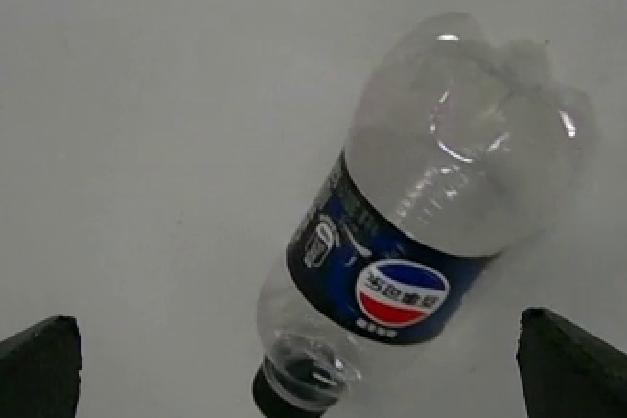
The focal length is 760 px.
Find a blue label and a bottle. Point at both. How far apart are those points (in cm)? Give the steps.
Blue label: at (380, 282), depth: about 21.3 cm
Bottle: at (468, 146), depth: about 20.5 cm
Difference across the image: about 4.4 cm
Depth difference = 21.3 - 20.5 = 0.8 cm
Straight-line distance = sqrt(difference across the image^2 + depth difference^2) = sqrt(4.4^2 + 0.8^2) = 4.5 cm
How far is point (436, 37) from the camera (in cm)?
25.2
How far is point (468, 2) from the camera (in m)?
0.244
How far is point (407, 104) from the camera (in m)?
0.204
